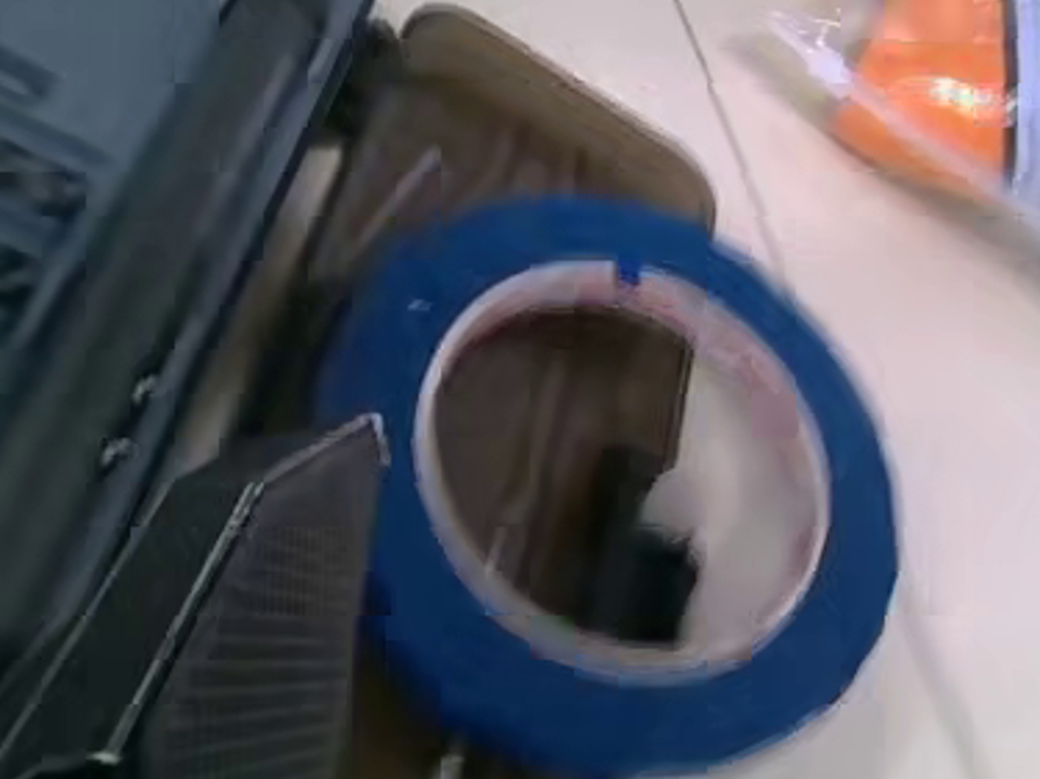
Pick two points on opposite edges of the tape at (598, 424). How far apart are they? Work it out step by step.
Real size ≈ 11.2 cm
Edges: (540, 199), (689, 773)
Size in the image = √((689 - 540)² + (773 - 199)²) = 593 px
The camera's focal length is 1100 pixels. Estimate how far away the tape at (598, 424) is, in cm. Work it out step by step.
Depth = focal length · real size / size in the image = 1100 · 11.2 / 593 = 20.8 cm
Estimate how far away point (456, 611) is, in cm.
17.0
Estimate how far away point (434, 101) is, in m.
0.24
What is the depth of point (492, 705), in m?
0.17
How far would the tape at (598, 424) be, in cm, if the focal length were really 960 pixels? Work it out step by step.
Depth = focal length · real size / size in the image = 960 · 11.2 / 593 = 18.1 cm
